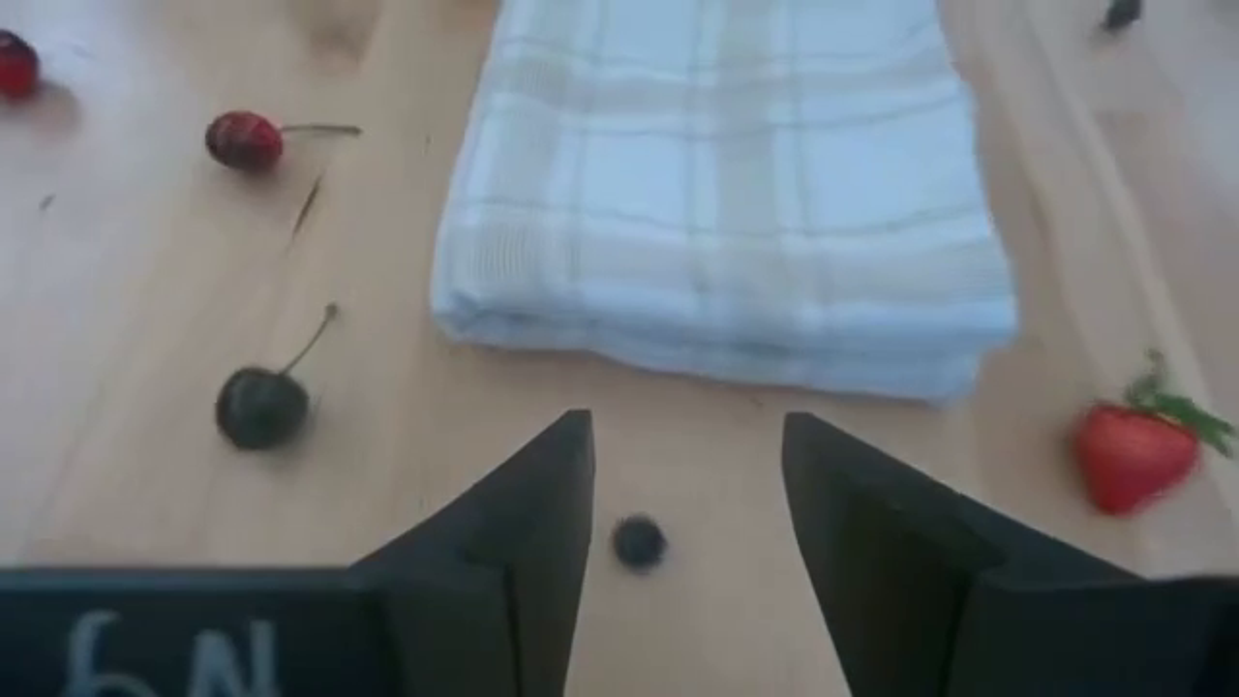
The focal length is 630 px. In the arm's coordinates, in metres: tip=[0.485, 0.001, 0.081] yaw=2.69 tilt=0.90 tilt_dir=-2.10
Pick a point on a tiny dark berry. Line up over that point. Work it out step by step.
Tiny dark berry: at (639, 543)
Going straight down, the gripper lands at: (628, 561)
Offset right in the picture: about 0.003 m
Offset up in the picture: about 0.005 m
Picture right, in the arm's axes = (cos(yaw), sin(yaw)) = (cos(2.69), sin(2.69)) = (-0.900, 0.436)
Picture up, in the arm's axes = (-sin(yaw), cos(yaw)) = (-0.436, -0.900)
Move = offset right * picture right + offset up * picture up = 0.003 * (-0.900, 0.436) + 0.005 * (-0.436, -0.900) = (-0.005, -0.003) m
Goal = tip + move = (0.485, 0.001) + (-0.005, -0.003) = (0.480, -0.002) m
Length of the move = sqrt((-0.005)^2 + (-0.003)^2) = 0.006 m
Already lined up (within 0.02 m)? 0.006 < 0.02, so yes
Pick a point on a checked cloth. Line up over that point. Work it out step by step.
Checked cloth: at (726, 184)
Going straight down, the gripper lands at: (628, 561)
Offset right in the picture: about 0.027 m
Offset up in the picture: about 0.107 m
Picture right, in the arm's axes = (cos(yaw), sin(yaw)) = (cos(2.69), sin(2.69)) = (-0.900, 0.436)
Picture up, in the arm's axes = (-sin(yaw), cos(yaw)) = (-0.436, -0.900)
Move = offset right * picture right + offset up * picture up = 0.027 * (-0.900, 0.436) + 0.107 * (-0.436, -0.900) = (-0.071, -0.085) m
Goal = tip + move = (0.485, 0.001) + (-0.071, -0.085) = (0.414, -0.084) m
Length of the move = sqrt((-0.071)^2 + (-0.085)^2) = 0.111 m
Already lined up (within 0.02 m)? 0.111 >= 0.02, so no
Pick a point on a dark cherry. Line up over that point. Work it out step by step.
Dark cherry: at (262, 409)
Going straight down, the gripper lands at: (628, 561)
Offset right in the picture: about -0.104 m
Offset up in the picture: about 0.035 m
Picture right, in the arm's axes = (cos(yaw), sin(yaw)) = (cos(2.69), sin(2.69)) = (-0.900, 0.436)
Picture up, in the arm's axes = (-sin(yaw), cos(yaw)) = (-0.436, -0.900)
Move = offset right * picture right + offset up * picture up = -0.104 * (-0.900, 0.436) + 0.035 * (-0.436, -0.900) = (0.078, -0.077) m
Goal = tip + move = (0.485, 0.001) + (0.078, -0.077) = (0.563, -0.076) m
Length of the move = sqrt(0.078^2 + (-0.077)^2) = 0.110 m
Already lined up (within 0.02 m)? 0.110 >= 0.02, so no
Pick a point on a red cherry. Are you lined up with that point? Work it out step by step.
Red cherry: at (242, 136)
Going straight down, the gripper lands at: (628, 561)
Offset right in the picture: about -0.137 m
Offset up in the picture: about 0.136 m
Picture right, in the arm's axes = (cos(yaw), sin(yaw)) = (cos(2.69), sin(2.69)) = (-0.900, 0.436)
Picture up, in the arm's axes = (-sin(yaw), cos(yaw)) = (-0.436, -0.900)
Move = offset right * picture right + offset up * picture up = -0.137 * (-0.900, 0.436) + 0.136 * (-0.436, -0.900) = (0.064, -0.182) m
Goal = tip + move = (0.485, 0.001) + (0.064, -0.182) = (0.549, -0.181) m
Length of the move = sqrt(0.064^2 + (-0.182)^2) = 0.193 m
Lined up (within 0.02 m)? 0.193 >= 0.02, so no
